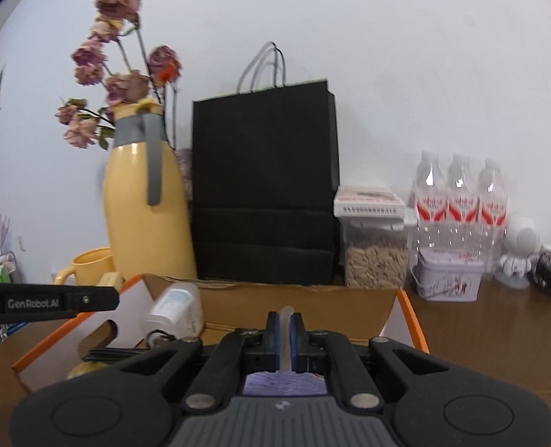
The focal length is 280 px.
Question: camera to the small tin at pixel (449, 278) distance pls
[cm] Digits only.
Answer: 35.2

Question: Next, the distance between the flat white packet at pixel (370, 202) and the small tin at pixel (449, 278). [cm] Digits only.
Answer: 17.1

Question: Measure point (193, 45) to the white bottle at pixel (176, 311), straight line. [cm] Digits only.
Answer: 58.3

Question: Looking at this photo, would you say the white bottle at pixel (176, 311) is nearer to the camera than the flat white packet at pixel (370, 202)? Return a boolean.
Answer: True

